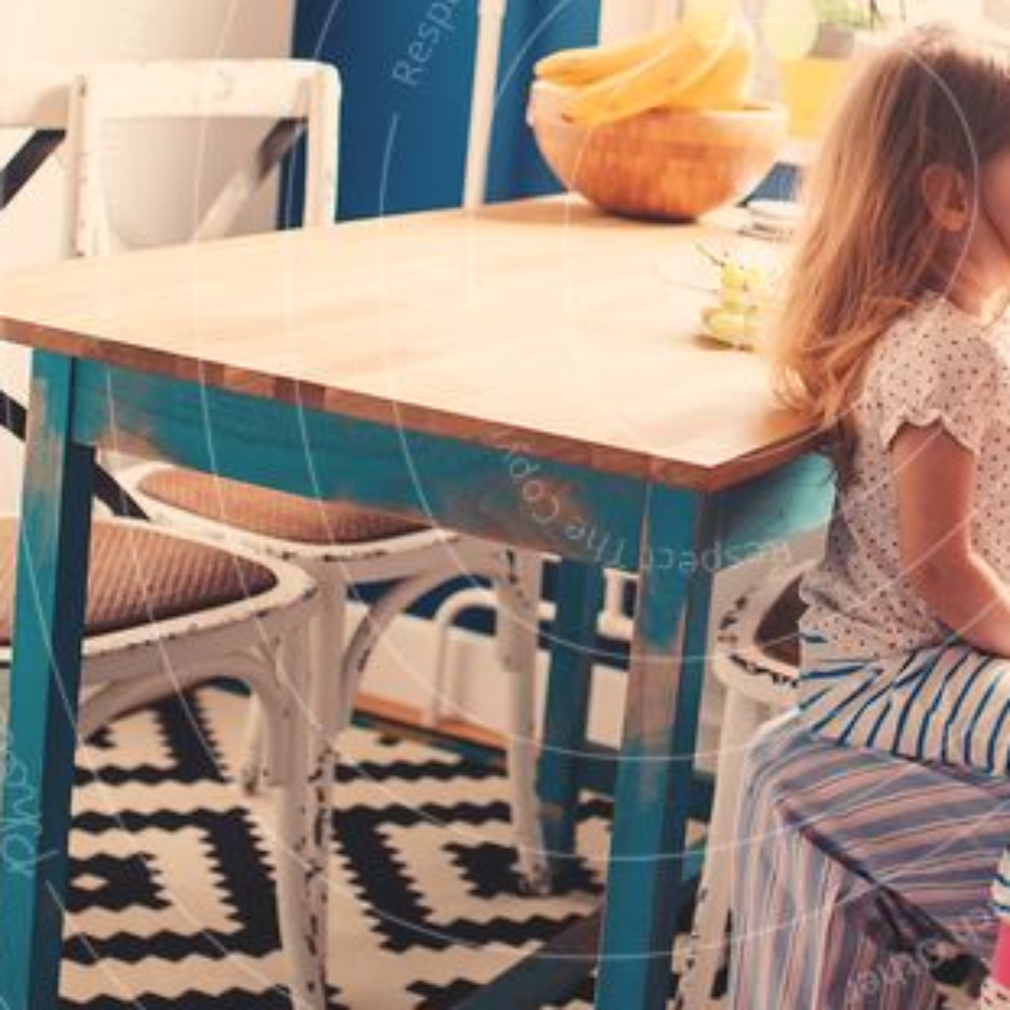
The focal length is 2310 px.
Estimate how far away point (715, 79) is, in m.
2.002
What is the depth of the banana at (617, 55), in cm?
203.9
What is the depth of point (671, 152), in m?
2.020
